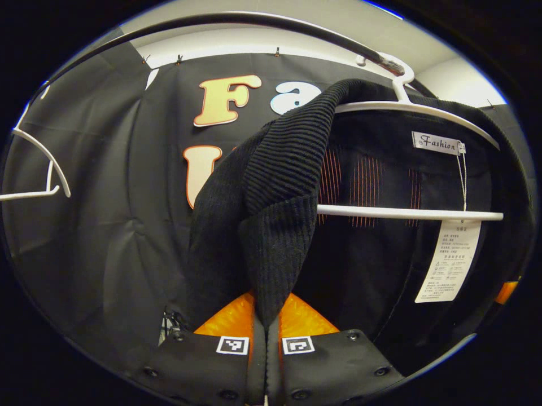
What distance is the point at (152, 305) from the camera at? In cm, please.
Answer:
I'd say 62.2 centimetres.
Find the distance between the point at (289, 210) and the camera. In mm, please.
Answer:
I'd estimate 94 millimetres.
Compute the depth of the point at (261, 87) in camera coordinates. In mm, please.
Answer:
Close to 669 millimetres.
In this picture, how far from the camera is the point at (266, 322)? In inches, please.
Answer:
About 3.1 inches.
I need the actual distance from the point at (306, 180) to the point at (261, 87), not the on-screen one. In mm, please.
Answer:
Best guess: 828 millimetres.
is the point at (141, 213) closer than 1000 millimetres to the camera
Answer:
yes
